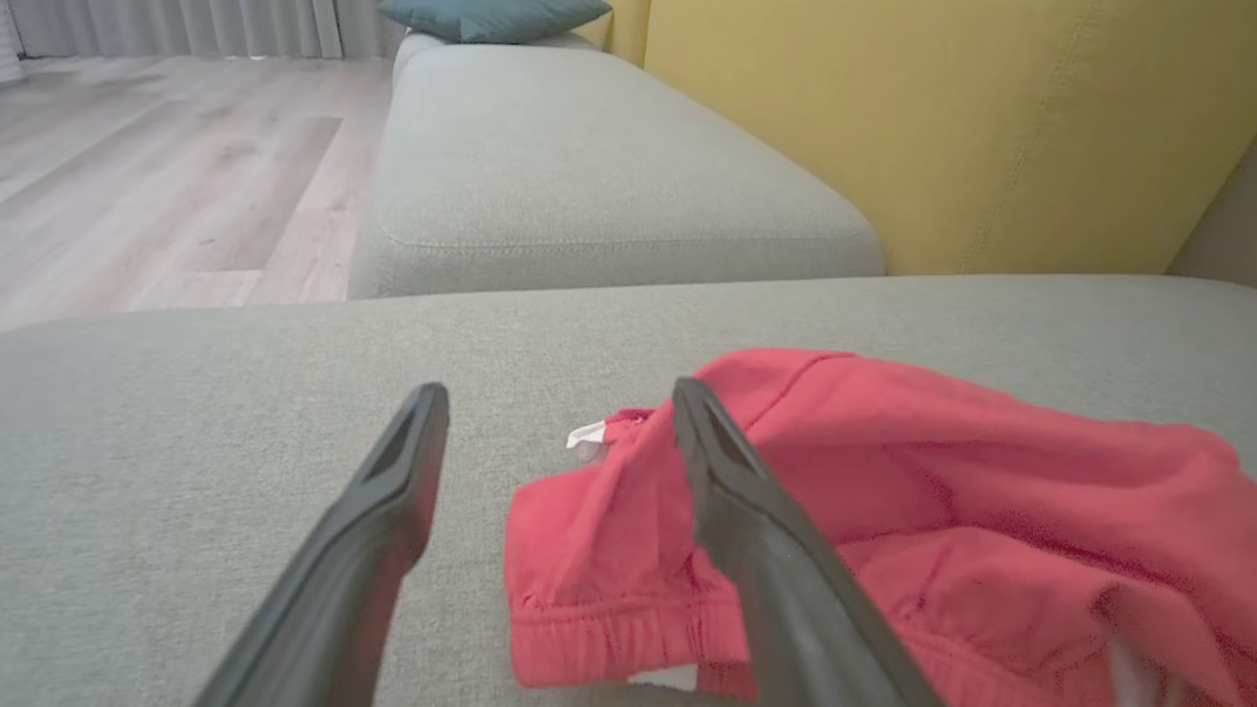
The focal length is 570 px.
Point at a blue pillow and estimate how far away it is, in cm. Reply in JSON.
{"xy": [503, 8], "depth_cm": 144.7}
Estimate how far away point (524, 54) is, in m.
1.258
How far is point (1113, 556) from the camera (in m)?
0.121
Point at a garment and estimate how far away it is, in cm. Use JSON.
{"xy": [1077, 559], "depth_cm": 12.3}
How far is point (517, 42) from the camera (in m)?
1.492
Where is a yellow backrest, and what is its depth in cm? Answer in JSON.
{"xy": [1009, 61], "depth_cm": 51.0}
